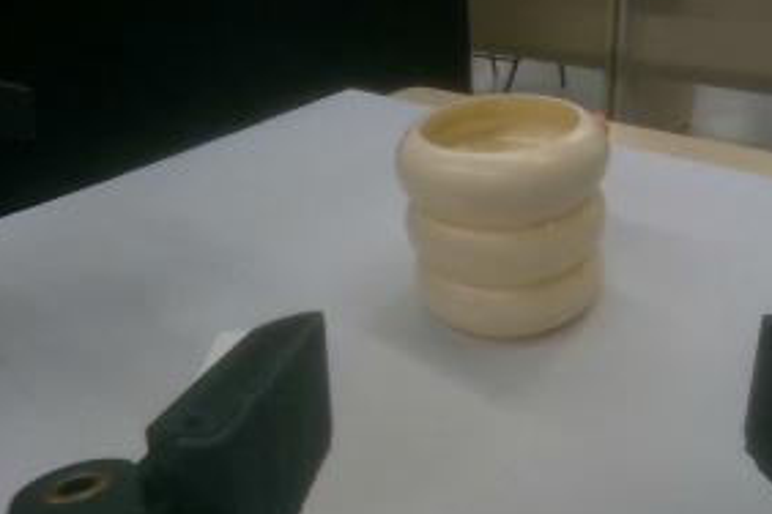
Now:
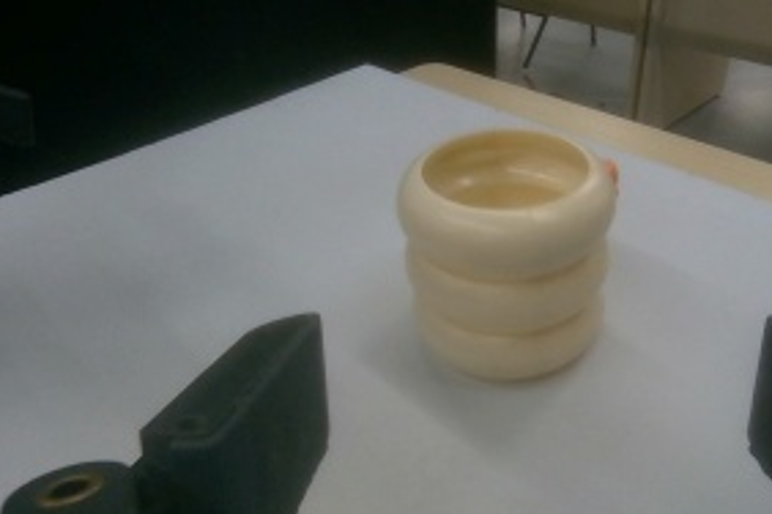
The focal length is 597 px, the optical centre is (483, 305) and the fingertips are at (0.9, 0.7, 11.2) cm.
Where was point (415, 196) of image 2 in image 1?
[413, 153]
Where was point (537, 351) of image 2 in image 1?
[542, 304]
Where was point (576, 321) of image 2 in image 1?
[578, 272]
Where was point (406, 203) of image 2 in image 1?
[405, 161]
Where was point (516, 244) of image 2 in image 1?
[514, 184]
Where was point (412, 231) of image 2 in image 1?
[412, 188]
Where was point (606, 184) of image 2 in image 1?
[600, 134]
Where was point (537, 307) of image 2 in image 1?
[539, 254]
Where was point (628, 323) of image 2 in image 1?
[630, 284]
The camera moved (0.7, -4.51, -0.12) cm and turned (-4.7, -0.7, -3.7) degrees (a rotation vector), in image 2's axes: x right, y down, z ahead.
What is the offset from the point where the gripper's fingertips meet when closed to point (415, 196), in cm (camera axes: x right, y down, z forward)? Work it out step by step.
In image 1: (413, 153)
Lens distortion: small
With the camera's turn undone = (413, 153) rotated by (4.7, 0.7, 3.7) degrees = (431, 96)
Parallax in y = 96 - 196 = -100 px
Pixels from centre = 96 - 305 = -209 px
Depth = (focal length · move down - pixels from centre · move ahead) / parallax = (597 · (-4.51) - (-209) · (-0.12)) / (-100) = (-2692.47 - 25.08) / (-100) = -2717.55 / (-100) = 27.2 cm
Right of the camera = (x - centre x) · depth / focal length = (415 - 483) · 27.2 / 597 = -3.1 cm
Down from the camera = (y - centre y) · depth / focal length = (196 - 305) · 27.2 / 597 = -5.0 cm
Offset = (right, down, depth) - fingertips = (-3.1, -5.0, 27.2) - (0.9, 0.7, 11.2) = (-4.0, -5.7, 16.0) cm
Between the fingers? no
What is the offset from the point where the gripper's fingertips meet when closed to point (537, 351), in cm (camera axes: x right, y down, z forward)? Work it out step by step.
In image 1: (542, 304)
Lens distortion: small
With the camera's turn undone = (542, 304) rotated by (4.7, 0.7, 3.7) degrees = (551, 259)
Parallax in y = 259 - 351 = -92 px
Pixels from centre = 259 - 305 = -46 px
Depth = (focal length · move down - pixels from centre · move ahead) / parallax = (597 · (-4.51) - (-46) · (-0.12)) / (-92) = (-2692.47 - 5.52) / (-92) = -2697.99 / (-92) = 29.3 cm
Right of the camera = (x - centre x) · depth / focal length = (537 - 483) · 29.3 / 597 = 2.7 cm
Down from the camera = (y - centre y) · depth / focal length = (351 - 305) · 29.3 / 597 = 2.3 cm
Offset = (right, down, depth) - fingertips = (2.7, 2.3, 29.3) - (0.9, 0.7, 11.2) = (1.8, 1.6, 18.1) cm
Between the fingers? no
